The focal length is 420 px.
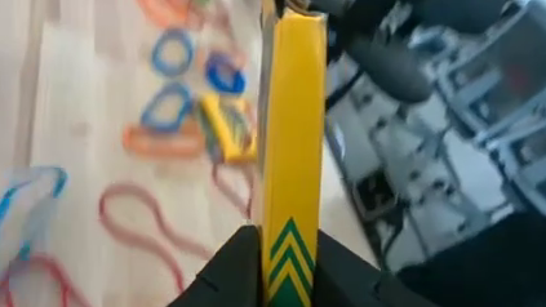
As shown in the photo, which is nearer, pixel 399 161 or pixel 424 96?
pixel 424 96

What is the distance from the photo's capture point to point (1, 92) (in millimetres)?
275

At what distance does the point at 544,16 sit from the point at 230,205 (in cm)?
268.4

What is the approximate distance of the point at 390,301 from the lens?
66 mm

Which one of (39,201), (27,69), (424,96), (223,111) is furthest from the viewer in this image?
(424,96)

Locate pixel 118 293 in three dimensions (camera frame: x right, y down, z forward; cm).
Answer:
(-9.4, 8.4, 24.2)

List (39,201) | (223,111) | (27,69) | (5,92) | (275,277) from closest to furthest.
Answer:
(275,277) < (39,201) < (5,92) < (27,69) < (223,111)

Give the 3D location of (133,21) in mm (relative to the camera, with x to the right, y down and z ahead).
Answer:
(-142, -134, 419)

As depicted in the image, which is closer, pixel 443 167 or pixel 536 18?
pixel 536 18

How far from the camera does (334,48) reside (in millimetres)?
838

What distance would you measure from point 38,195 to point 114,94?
0.119m

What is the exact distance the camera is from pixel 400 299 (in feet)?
0.221

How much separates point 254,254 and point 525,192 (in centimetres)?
242.5

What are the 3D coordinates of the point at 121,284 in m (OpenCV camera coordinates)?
(-0.093, 0.081, 0.247)

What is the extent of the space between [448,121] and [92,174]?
107.98 inches

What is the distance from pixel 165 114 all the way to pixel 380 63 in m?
1.201

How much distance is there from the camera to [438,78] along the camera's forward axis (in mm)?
2693

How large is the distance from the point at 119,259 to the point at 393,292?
22.4cm

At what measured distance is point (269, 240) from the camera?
78 mm

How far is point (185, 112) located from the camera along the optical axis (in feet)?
1.247

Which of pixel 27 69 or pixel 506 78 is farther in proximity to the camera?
pixel 506 78

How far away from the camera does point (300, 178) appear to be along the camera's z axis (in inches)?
3.09

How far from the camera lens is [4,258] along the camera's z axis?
0.214m
